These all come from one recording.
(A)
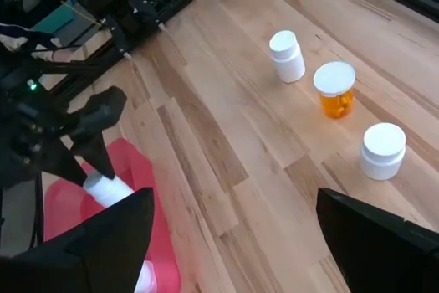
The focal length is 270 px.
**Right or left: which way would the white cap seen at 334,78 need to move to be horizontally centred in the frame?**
left

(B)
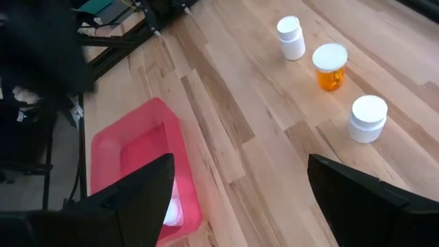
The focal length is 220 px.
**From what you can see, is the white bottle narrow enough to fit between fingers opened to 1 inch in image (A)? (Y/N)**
N.

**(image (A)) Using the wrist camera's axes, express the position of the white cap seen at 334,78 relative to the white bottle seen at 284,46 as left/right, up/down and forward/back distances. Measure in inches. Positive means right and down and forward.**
+1.8, +2.2, -1.8

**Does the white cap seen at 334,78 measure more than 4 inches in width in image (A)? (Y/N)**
N.

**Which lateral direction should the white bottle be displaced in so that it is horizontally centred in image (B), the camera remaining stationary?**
left

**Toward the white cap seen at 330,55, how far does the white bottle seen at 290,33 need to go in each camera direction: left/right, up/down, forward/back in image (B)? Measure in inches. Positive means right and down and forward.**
+1.7, +1.9, -1.8

